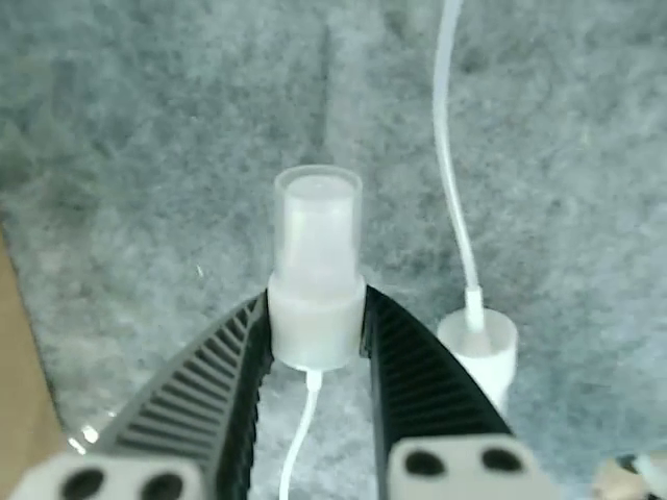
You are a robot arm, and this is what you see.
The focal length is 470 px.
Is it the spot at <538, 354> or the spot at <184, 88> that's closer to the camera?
the spot at <184, 88>
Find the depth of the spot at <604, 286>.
147 mm
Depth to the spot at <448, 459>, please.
74 mm
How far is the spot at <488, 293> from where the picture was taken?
147 mm
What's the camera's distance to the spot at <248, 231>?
140 mm
